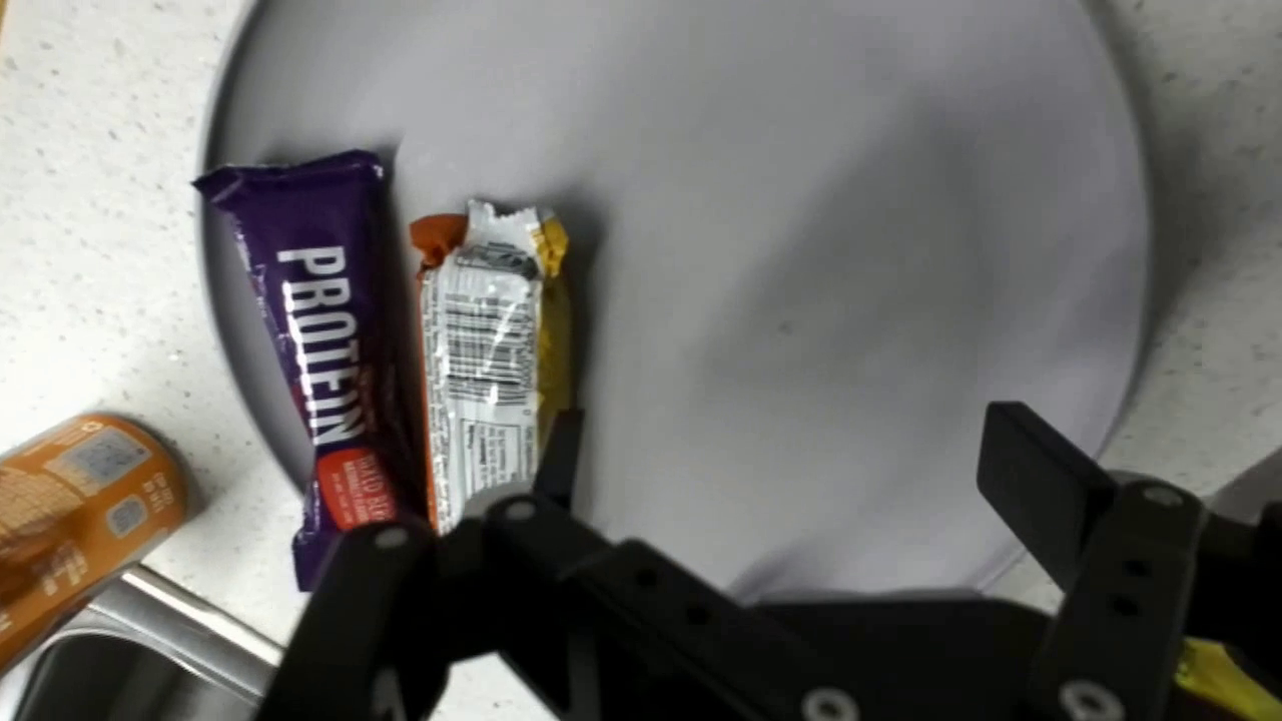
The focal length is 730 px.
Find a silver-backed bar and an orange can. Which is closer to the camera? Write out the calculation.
Silver-backed bar: at (485, 371), depth: about 20.4 cm
Orange can: at (85, 525), depth: about 23.4 cm
Comparison: 20.4 < 23.4
Closer to the camera: silver-backed bar
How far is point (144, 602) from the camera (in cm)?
30.6
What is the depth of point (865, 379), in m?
0.218
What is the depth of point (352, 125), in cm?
21.0
